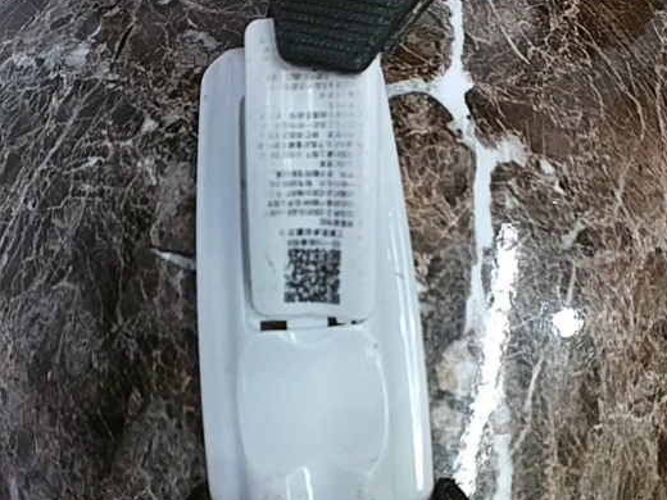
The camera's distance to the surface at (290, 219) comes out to 79 mm.
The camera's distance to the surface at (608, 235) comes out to 116 mm.
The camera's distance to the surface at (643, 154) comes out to 125 mm.
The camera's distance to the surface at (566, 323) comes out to 107 mm.
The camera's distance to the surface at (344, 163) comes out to 76 mm.
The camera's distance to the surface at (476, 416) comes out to 100 mm.
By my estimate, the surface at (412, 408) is 84 mm from the camera.
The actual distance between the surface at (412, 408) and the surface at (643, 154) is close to 120 mm.
